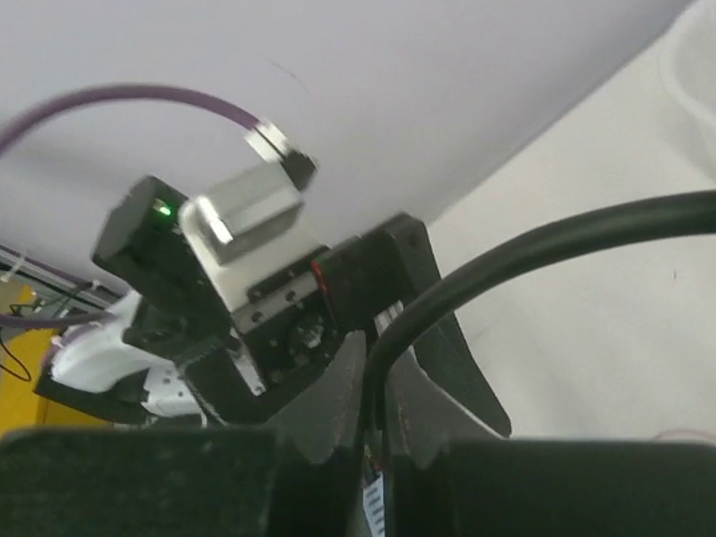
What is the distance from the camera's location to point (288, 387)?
26.8 cm

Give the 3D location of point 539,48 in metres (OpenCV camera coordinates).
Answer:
(0.251, -0.304, 0.711)

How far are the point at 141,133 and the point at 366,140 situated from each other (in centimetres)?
28.9

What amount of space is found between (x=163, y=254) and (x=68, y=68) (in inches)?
15.67

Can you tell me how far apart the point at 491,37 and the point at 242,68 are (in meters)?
0.325

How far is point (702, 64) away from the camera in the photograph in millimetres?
508

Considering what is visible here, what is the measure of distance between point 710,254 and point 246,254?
19.25 inches

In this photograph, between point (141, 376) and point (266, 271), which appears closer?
point (266, 271)

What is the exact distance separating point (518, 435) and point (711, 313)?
0.747 ft

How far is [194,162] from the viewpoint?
26.83 inches

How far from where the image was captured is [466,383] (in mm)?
275

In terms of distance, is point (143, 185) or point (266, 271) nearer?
point (266, 271)

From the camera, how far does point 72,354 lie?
1.630 ft

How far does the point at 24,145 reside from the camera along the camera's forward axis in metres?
0.612

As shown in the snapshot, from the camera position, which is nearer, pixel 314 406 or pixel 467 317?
pixel 314 406

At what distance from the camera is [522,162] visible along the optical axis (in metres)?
0.734

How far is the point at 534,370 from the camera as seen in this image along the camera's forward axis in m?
0.574

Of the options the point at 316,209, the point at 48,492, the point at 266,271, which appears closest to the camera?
the point at 48,492

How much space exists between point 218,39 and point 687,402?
61.6cm

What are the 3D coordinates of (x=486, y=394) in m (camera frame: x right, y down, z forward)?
(0.069, 0.068, 0.274)

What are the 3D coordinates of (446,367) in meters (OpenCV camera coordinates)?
(0.048, 0.054, 0.278)

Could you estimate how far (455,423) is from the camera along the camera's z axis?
8.0 cm

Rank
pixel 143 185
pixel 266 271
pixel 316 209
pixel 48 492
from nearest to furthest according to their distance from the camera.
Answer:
pixel 48 492 < pixel 266 271 < pixel 143 185 < pixel 316 209
